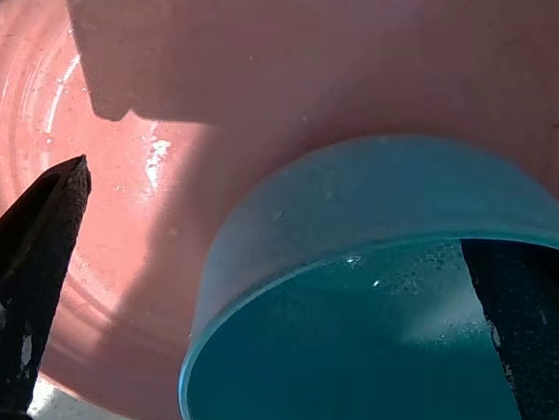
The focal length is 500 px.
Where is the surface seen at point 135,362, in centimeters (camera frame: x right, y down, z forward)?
(-5.5, 5.8, 18.5)

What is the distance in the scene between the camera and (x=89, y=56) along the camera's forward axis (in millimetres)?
129

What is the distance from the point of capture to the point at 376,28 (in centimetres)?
13.3

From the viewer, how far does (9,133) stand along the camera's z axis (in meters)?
0.137

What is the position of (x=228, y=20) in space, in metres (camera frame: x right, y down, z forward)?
(-0.013, -0.049, 0.128)

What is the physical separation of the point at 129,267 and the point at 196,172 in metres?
0.044

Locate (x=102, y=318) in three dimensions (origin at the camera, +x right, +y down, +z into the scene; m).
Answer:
(-0.065, 0.039, 0.176)

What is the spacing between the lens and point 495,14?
0.134 meters

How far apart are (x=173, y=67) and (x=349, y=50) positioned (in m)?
0.047

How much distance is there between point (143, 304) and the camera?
0.177m

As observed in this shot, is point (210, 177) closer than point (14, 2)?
No

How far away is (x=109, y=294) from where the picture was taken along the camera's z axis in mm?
172

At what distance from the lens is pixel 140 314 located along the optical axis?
0.587 ft

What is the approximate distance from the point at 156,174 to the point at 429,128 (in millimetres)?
81

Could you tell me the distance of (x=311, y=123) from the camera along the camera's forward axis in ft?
0.473

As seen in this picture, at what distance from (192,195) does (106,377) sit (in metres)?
0.081

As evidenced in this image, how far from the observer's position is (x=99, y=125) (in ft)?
0.456

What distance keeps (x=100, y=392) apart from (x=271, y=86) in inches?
5.05

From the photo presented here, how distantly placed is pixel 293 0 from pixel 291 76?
0.064 feet
